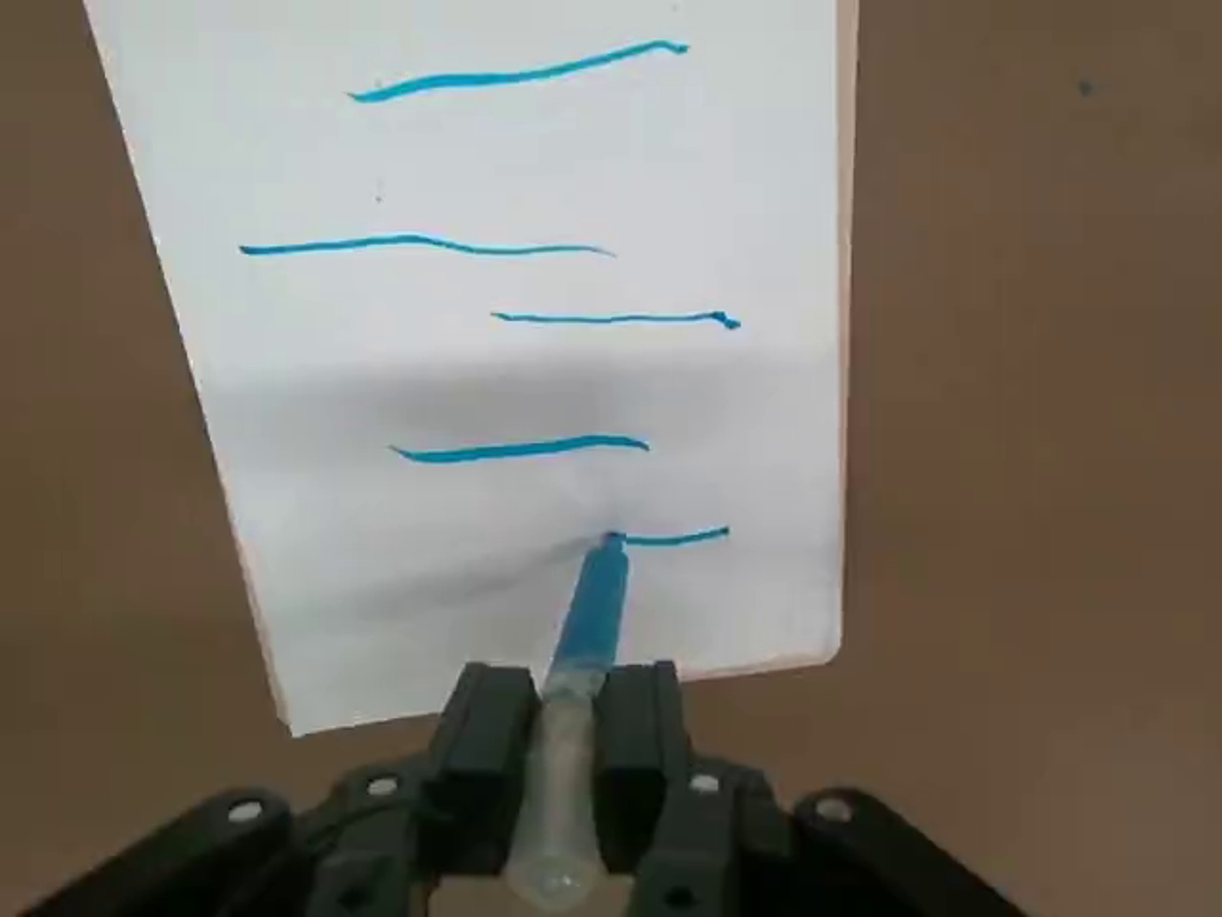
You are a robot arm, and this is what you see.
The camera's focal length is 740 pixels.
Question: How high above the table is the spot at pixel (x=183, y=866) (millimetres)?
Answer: Approx. 181 mm

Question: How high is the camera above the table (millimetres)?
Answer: Approx. 254 mm

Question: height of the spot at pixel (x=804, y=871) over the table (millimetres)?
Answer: Approx. 181 mm

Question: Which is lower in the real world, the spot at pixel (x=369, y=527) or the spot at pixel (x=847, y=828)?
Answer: The spot at pixel (x=369, y=527)

